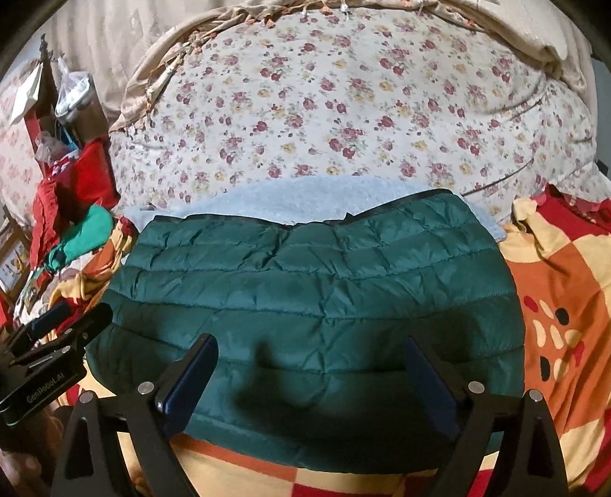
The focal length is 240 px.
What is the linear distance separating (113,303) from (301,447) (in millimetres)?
256

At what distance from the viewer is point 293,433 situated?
0.366 feet

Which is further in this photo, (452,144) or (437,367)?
(452,144)

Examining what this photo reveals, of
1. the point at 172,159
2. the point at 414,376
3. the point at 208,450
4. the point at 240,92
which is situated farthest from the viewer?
the point at 172,159

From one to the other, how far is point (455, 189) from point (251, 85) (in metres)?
0.471

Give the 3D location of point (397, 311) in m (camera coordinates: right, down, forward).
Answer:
(0.067, 0.045, 0.162)

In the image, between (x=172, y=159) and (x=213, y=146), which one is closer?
(x=213, y=146)

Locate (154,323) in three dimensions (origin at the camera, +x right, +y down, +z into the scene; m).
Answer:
(-0.135, 0.064, 0.177)

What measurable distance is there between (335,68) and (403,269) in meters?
0.434

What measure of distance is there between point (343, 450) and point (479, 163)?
1.623 ft

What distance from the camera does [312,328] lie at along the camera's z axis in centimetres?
15.5

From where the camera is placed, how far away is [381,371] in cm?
12.9

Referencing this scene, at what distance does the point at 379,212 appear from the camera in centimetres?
25.1

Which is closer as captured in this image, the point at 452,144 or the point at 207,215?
the point at 207,215

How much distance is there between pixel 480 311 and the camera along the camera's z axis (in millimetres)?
137

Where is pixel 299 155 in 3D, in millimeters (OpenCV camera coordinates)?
(-12, -185, 454)

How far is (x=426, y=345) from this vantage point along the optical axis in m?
0.090

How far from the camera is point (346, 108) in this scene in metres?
0.413

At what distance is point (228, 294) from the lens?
0.182m

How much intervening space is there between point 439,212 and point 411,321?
5.26 inches

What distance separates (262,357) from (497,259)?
0.210 meters

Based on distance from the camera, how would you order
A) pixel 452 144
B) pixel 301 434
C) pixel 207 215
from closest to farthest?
pixel 301 434 < pixel 207 215 < pixel 452 144

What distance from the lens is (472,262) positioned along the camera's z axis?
0.554ft
